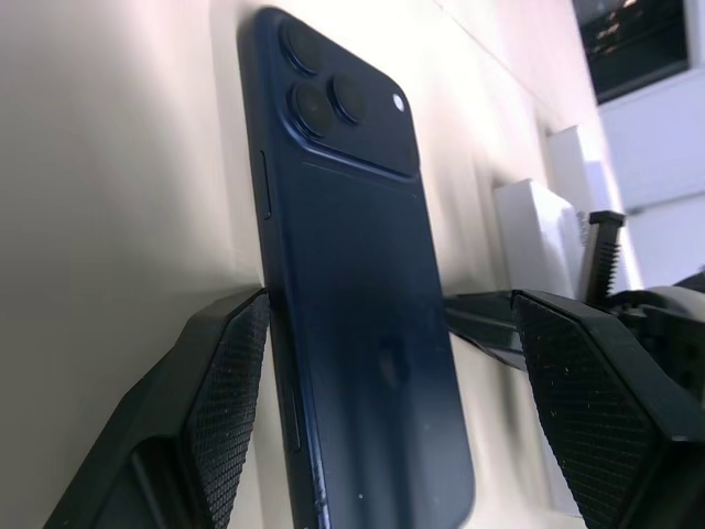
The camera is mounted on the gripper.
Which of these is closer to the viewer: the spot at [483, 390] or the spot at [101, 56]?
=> The spot at [101, 56]
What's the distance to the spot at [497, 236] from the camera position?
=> Roughly 0.245 m
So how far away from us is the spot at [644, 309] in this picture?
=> Roughly 0.172 m
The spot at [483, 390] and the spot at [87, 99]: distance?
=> Roughly 0.175 m
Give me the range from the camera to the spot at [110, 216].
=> Roughly 0.085 m
